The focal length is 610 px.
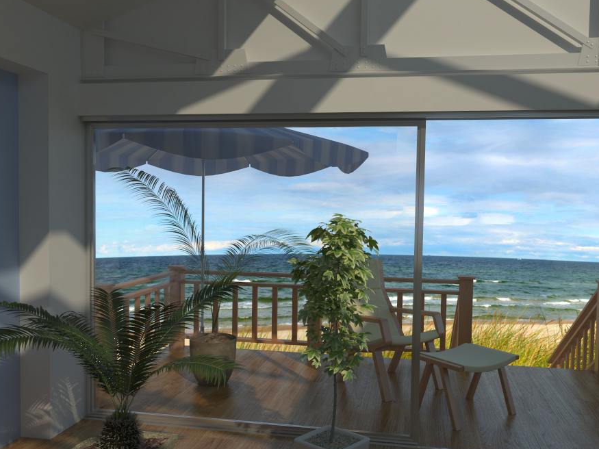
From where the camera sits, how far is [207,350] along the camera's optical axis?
12.9 ft

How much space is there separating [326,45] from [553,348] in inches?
305

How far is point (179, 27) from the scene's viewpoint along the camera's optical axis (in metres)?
3.88

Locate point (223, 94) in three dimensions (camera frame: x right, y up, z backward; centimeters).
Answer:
(-46, 79, -373)

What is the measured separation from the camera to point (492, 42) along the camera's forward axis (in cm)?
350

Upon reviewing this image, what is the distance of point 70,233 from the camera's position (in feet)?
12.7

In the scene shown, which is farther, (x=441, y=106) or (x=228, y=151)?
(x=228, y=151)

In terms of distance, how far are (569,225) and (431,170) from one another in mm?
2319

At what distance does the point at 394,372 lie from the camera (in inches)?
145

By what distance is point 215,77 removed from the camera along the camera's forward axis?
379 centimetres

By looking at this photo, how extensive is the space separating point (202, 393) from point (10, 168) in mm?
1817

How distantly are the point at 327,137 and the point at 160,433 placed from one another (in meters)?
1.94

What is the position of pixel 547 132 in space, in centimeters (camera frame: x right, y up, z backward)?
(394, 146, -958)

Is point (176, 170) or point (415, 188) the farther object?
point (176, 170)

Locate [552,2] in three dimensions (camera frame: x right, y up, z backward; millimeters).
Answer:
(1429, 1256, -3430)

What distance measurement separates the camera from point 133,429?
117 inches

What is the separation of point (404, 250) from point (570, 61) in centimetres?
140

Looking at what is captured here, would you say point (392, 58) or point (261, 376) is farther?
point (261, 376)

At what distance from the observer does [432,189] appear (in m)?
9.96

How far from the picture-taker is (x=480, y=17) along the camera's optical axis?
11.5ft

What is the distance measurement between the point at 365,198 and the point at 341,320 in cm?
89
